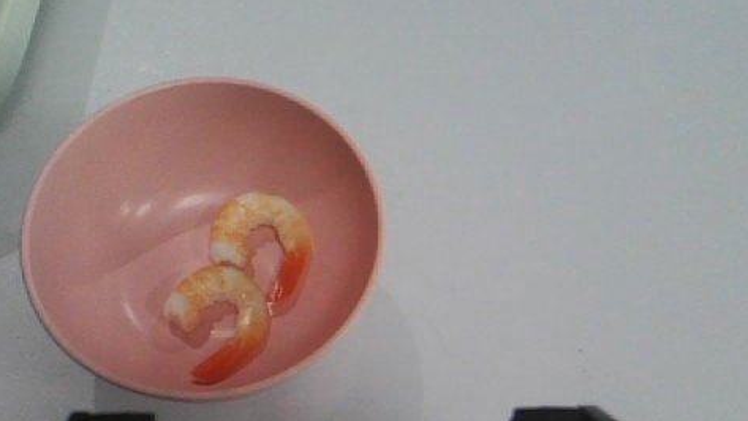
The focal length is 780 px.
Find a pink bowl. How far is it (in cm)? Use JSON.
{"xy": [127, 197], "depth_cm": 33.0}
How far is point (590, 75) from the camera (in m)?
0.399
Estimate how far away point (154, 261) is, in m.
0.337
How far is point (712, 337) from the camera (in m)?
0.339
